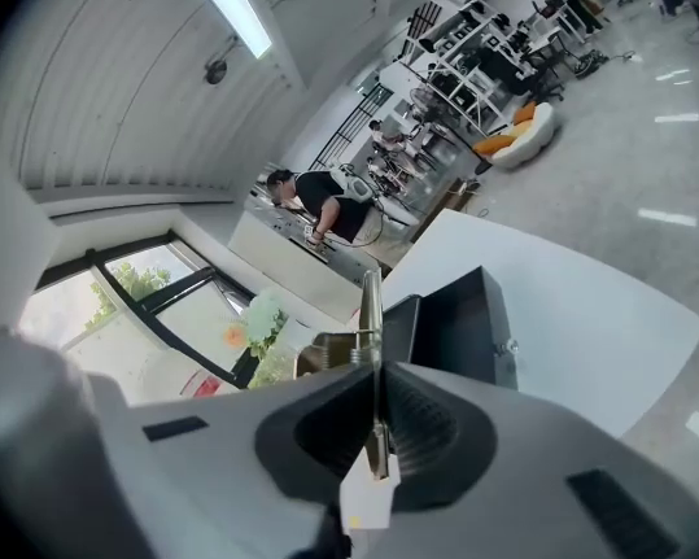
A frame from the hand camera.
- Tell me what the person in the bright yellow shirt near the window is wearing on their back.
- The shirt is black, not yellow; they wear a pale backpack
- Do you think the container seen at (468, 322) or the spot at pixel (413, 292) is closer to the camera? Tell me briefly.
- The container seen at (468, 322), by the look of it.
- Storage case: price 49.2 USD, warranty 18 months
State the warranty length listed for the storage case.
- 18 months
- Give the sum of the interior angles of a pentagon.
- 540 degrees
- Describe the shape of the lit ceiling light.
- A long, narrow rectangle
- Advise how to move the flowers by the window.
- Gently, without crushing the petals
